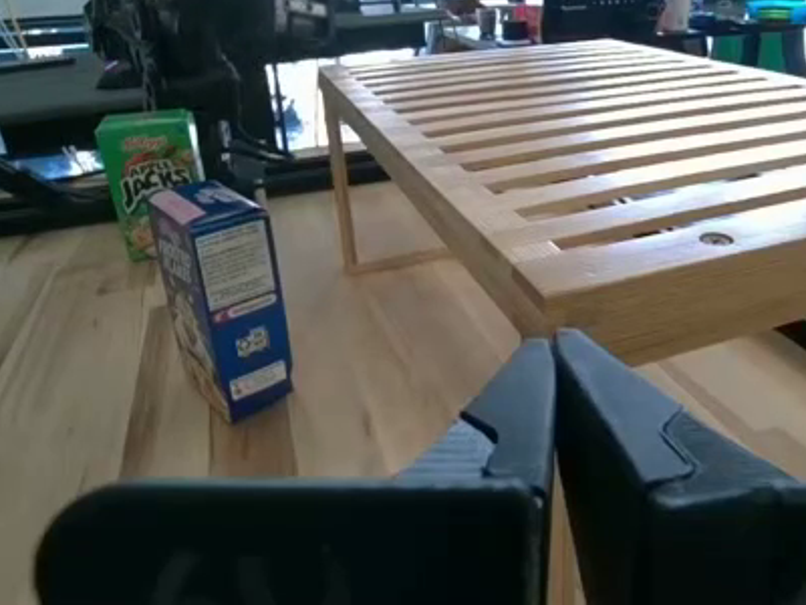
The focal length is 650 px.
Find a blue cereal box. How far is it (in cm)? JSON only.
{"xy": [212, 232], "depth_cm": 33.5}
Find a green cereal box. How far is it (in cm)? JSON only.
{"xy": [146, 140], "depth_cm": 55.1}
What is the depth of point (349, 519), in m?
0.035
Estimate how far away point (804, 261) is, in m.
0.183
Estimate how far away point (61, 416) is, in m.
0.383
